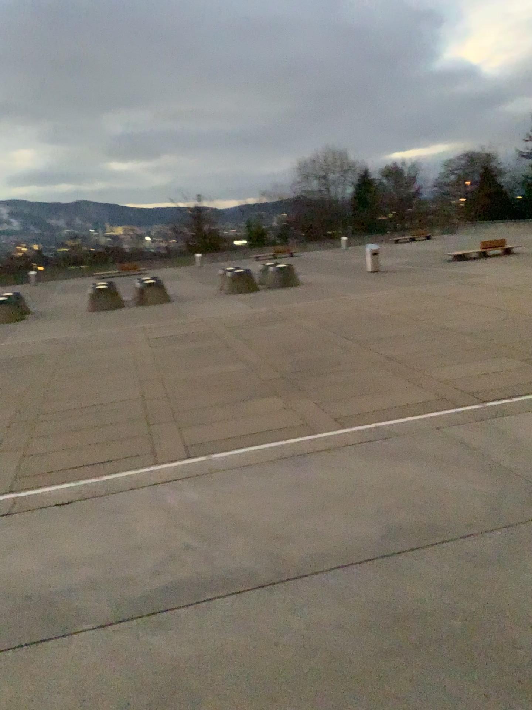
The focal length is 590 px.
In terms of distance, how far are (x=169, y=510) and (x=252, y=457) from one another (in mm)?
886

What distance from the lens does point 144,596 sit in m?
2.70

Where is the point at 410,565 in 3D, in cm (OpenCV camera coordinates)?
(67, 101, 271)

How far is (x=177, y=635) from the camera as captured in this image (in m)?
2.41

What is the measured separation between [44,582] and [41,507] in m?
0.93

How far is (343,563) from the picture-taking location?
9.17 ft

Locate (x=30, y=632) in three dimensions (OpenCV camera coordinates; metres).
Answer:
(-1.00, 1.22, 2.53)

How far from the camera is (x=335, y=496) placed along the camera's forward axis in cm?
350

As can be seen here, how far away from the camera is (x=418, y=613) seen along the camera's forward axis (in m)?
2.39

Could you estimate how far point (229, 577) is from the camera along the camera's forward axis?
2779mm

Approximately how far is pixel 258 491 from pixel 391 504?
84 cm

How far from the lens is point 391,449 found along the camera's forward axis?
13.5ft

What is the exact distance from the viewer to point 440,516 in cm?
313

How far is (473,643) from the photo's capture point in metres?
2.20

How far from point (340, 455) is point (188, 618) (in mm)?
1900

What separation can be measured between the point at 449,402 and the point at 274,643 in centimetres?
307

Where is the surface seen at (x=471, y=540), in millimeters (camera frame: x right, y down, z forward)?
(1001, 939, 2861)
